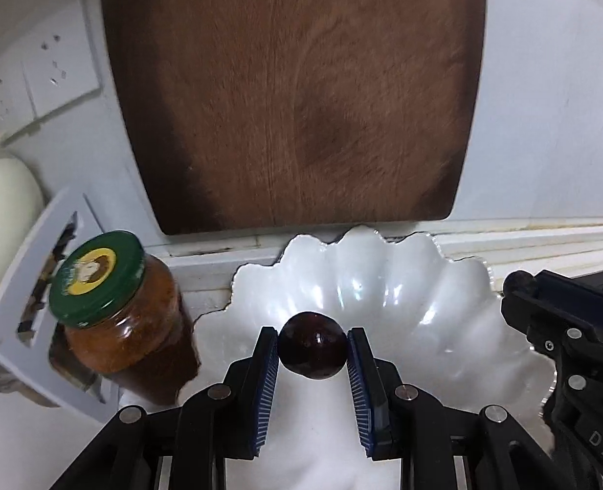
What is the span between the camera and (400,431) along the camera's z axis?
6.2 cm

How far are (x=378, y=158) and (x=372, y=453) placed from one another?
0.201 metres

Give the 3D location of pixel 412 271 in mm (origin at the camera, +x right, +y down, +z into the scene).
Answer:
(110, 25, 282)

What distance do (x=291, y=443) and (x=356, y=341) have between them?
6.04 inches

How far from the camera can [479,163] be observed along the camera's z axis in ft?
0.826

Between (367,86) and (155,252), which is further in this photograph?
(155,252)

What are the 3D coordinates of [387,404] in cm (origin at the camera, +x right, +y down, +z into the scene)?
(2.2, 4.2, 6.8)

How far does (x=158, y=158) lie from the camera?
0.209 m

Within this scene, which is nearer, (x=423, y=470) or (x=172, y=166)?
(x=423, y=470)

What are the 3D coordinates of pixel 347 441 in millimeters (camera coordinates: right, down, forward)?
(36, 155, 199)

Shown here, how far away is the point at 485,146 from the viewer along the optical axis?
239 mm

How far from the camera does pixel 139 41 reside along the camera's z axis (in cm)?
14.7

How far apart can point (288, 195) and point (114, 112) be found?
17.2 centimetres

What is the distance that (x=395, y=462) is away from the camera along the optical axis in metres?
0.180

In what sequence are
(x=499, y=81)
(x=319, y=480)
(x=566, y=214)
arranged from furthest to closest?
(x=566, y=214), (x=499, y=81), (x=319, y=480)

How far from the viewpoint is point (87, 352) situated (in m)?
0.157

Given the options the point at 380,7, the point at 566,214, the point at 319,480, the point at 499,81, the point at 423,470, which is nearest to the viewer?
the point at 423,470

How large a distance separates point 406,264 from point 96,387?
0.321 meters

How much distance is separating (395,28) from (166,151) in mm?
186

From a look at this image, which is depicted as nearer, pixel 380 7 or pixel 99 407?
pixel 380 7

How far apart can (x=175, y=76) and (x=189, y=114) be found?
0.099 feet

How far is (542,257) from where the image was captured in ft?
1.066

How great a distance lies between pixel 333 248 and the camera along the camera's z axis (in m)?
0.289
